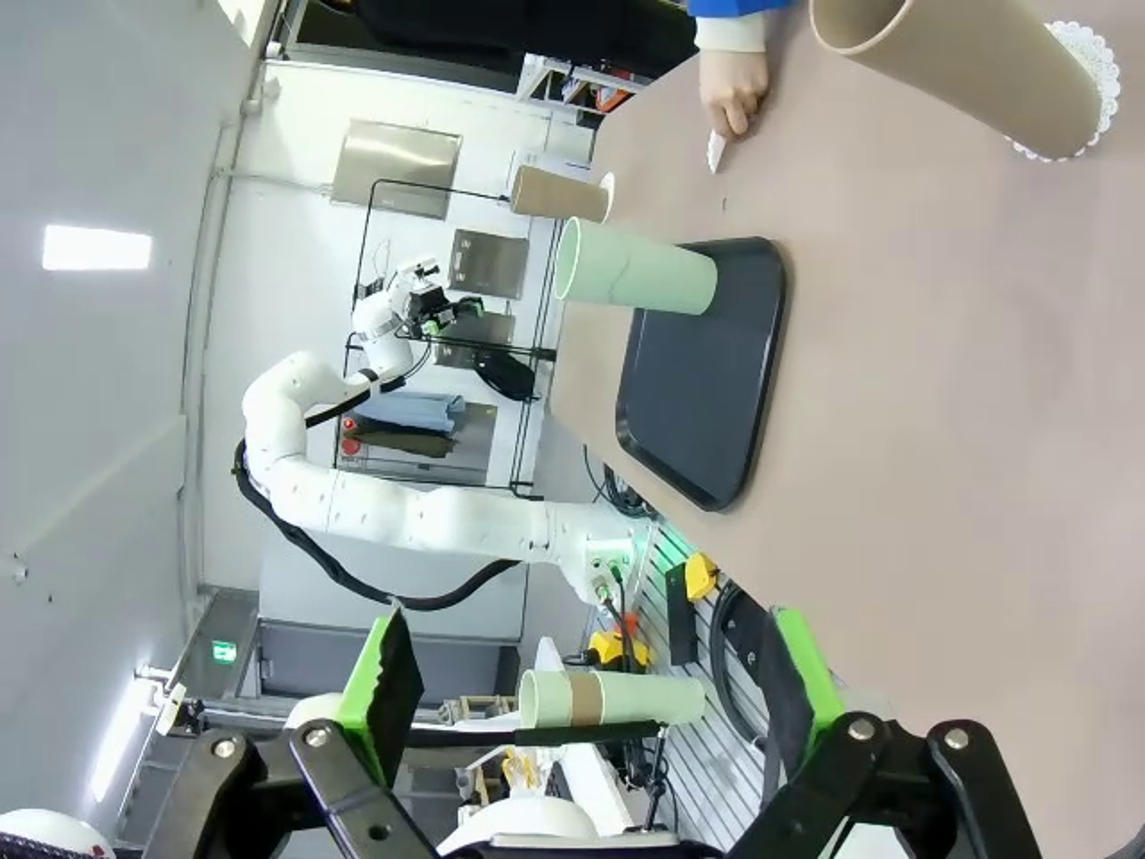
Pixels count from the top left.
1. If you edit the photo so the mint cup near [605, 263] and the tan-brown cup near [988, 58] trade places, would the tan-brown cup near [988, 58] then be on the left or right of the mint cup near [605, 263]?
left
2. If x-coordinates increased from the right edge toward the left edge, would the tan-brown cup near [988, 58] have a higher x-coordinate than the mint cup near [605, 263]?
no
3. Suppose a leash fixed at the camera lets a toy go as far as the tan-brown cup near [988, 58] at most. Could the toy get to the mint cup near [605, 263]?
no
